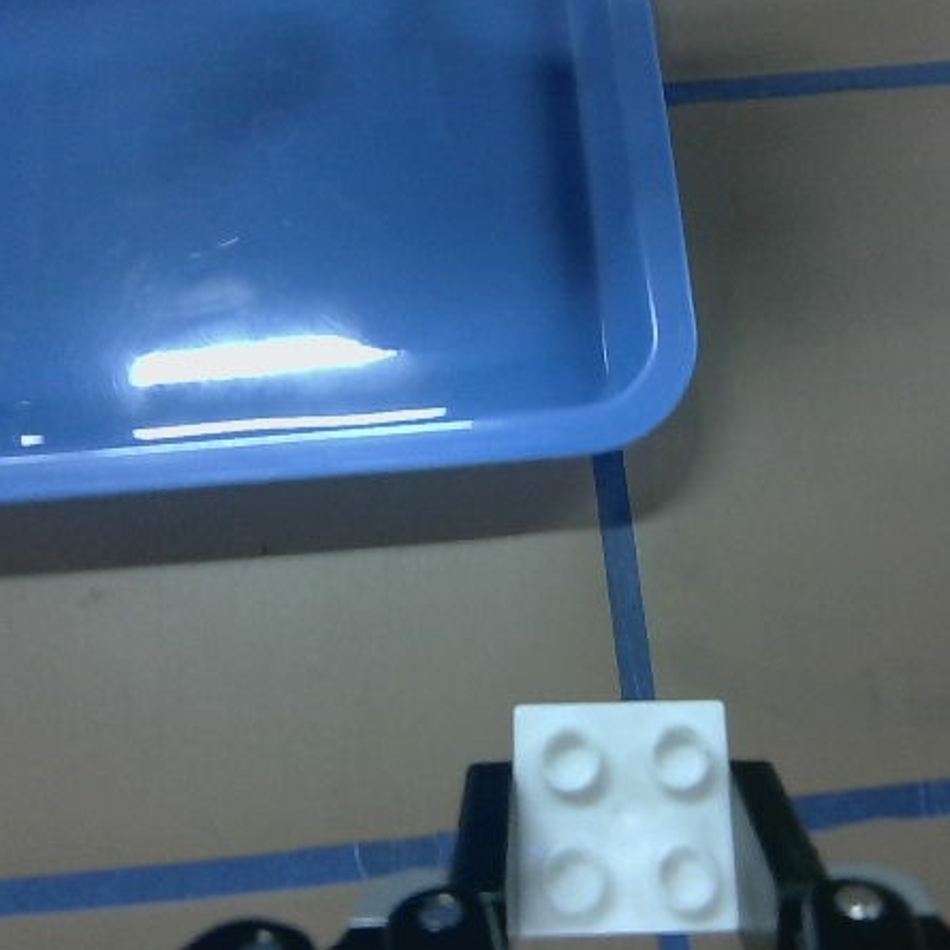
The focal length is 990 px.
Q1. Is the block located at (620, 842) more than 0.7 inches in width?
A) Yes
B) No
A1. A

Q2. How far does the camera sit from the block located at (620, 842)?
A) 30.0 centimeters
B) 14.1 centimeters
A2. B

